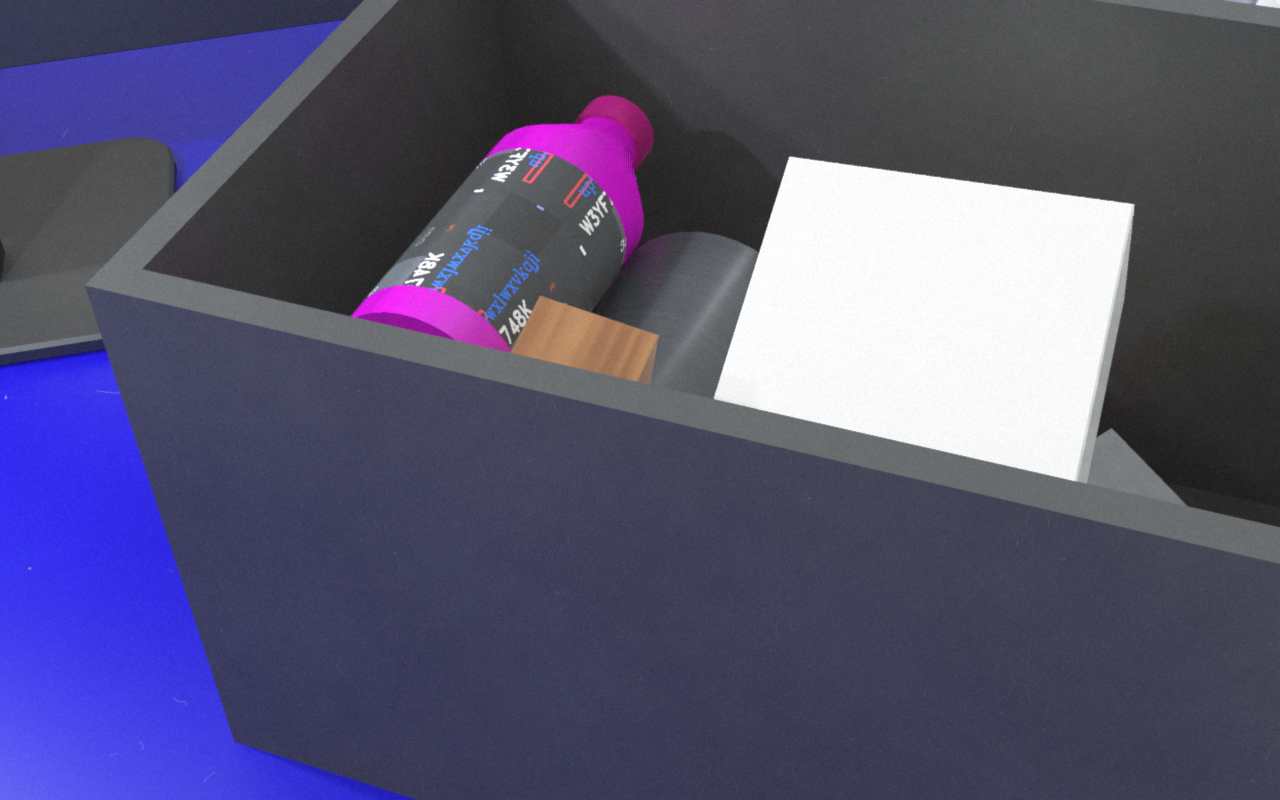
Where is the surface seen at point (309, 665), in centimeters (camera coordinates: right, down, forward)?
(-11.5, 9.3, 66.7)

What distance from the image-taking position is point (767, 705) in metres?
0.579

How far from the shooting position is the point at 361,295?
0.716 m

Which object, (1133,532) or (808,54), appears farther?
(808,54)

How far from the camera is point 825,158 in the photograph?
2.466 feet

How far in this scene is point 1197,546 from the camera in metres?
0.470

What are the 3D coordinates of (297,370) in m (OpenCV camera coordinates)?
(-0.101, -0.009, 0.564)

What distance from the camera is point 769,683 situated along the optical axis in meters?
0.572

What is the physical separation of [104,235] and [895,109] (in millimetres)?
434

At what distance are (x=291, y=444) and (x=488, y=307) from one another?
0.079 meters

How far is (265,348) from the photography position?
56.3 centimetres

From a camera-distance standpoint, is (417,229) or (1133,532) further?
(417,229)

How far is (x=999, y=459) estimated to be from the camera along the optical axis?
0.579 metres

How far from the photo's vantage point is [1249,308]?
71.9cm

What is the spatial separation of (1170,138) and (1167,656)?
0.827 feet

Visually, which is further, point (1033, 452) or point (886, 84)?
point (886, 84)

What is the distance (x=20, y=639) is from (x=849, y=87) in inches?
15.56

